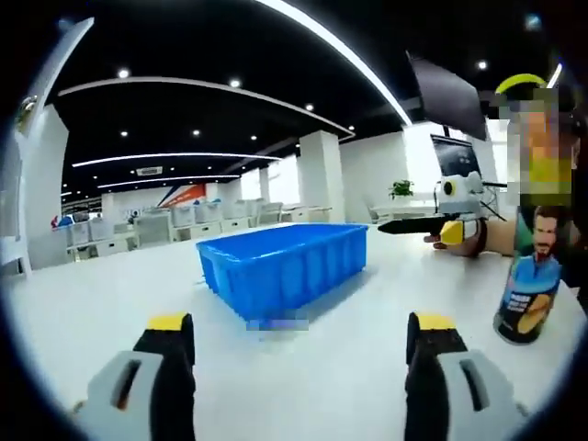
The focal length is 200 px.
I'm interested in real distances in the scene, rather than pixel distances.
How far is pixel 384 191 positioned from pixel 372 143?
4.410 ft

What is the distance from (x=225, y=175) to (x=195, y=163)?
1.195m

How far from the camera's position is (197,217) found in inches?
83.99

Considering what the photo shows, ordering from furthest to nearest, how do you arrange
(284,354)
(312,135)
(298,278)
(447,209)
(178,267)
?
(312,135) > (178,267) > (447,209) > (298,278) > (284,354)

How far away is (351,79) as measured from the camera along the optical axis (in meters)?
2.475

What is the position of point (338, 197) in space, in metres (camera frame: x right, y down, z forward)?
(0.938, -0.653, 4.596)

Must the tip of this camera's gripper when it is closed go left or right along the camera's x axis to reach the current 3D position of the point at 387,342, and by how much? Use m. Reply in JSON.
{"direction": "right", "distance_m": 0.077}

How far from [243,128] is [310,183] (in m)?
2.110

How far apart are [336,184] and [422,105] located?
158.63 inches

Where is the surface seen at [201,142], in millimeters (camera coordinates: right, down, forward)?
(-2566, -2118, 4256)

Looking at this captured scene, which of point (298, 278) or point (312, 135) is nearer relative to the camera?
point (298, 278)

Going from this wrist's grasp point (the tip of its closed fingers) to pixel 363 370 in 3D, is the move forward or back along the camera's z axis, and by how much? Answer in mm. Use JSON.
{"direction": "back", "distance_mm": 20}

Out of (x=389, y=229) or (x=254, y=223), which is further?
(x=254, y=223)

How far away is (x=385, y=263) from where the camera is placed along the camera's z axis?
321mm

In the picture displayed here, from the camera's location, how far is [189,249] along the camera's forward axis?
0.592 metres

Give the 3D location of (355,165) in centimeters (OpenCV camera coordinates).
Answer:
(154.0, -162.3, 507.0)

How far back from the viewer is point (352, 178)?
17.003 feet

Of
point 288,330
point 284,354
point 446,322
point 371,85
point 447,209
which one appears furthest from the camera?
point 371,85

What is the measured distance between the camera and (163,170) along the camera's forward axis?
16.823 ft

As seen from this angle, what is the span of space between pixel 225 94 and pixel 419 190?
4.597 meters

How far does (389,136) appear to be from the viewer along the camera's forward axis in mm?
4267

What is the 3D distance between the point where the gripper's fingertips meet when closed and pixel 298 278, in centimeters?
7.8

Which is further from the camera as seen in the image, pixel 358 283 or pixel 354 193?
pixel 354 193

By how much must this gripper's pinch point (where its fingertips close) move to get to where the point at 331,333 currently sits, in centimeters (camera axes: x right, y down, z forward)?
(3.2, 5.1, 3.3)

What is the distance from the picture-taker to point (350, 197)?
528.3 centimetres

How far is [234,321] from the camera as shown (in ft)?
0.609

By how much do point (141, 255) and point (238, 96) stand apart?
3.296m
